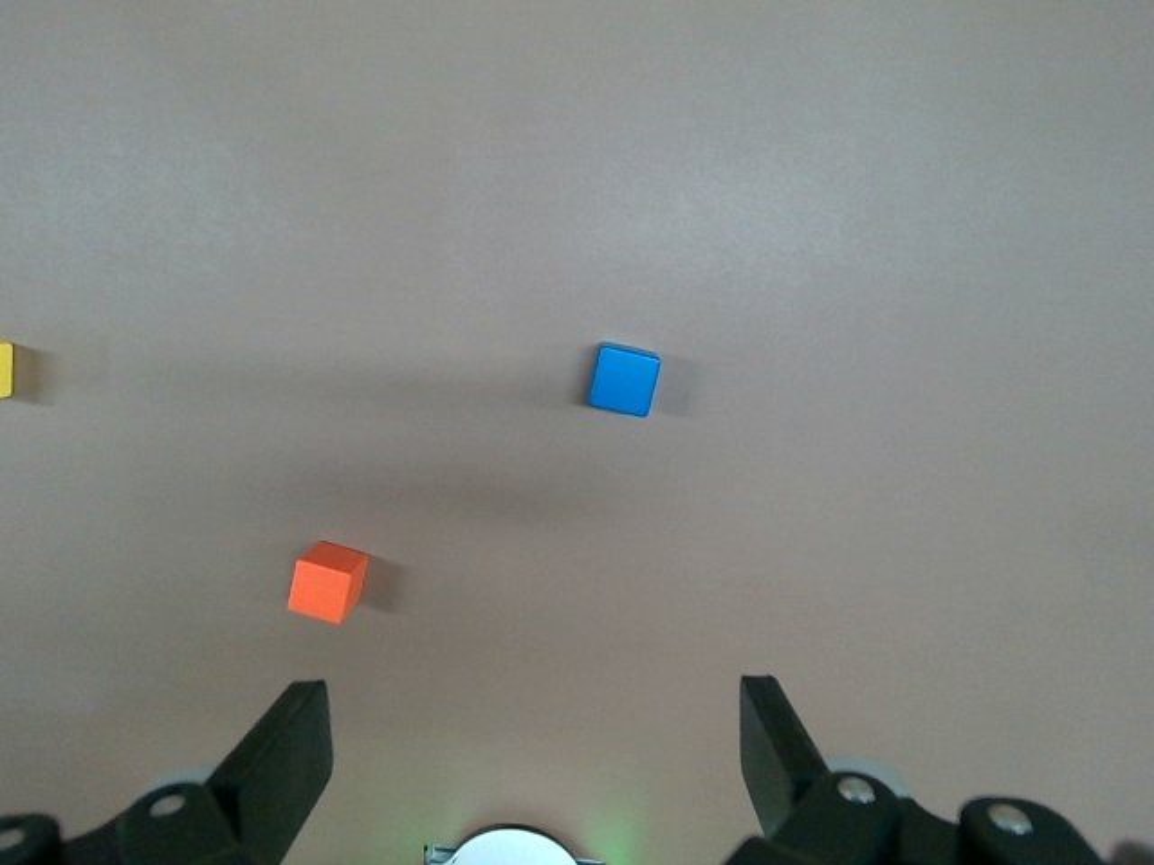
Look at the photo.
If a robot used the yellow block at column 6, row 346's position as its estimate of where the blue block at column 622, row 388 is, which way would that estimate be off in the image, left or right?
Left.
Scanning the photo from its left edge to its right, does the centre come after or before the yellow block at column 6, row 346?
After.
